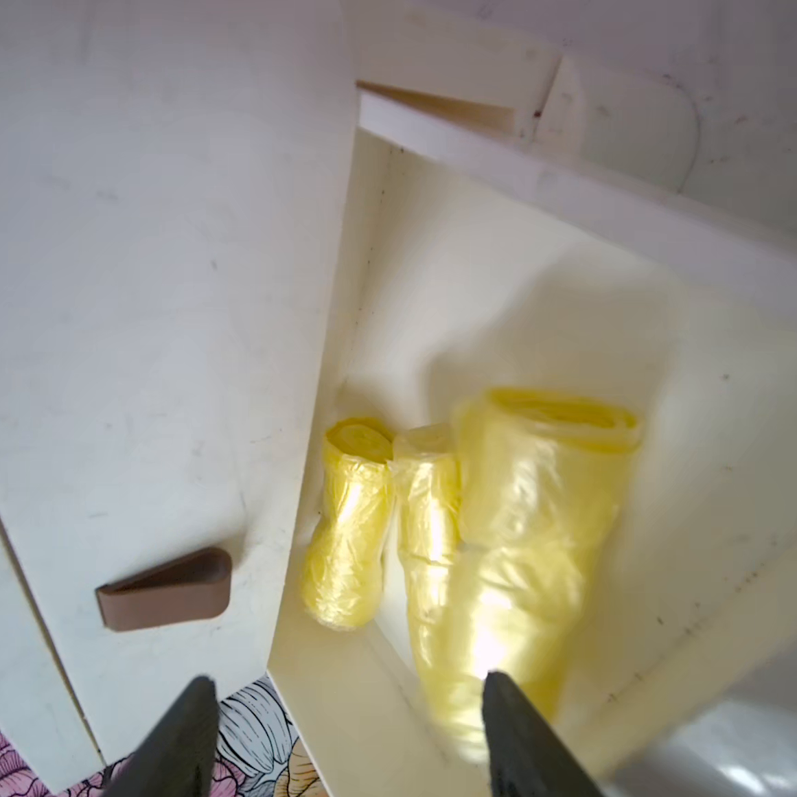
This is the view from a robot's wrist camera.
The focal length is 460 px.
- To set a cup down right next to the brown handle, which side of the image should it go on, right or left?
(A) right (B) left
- B
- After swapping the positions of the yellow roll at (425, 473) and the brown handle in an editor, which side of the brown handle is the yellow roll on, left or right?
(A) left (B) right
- A
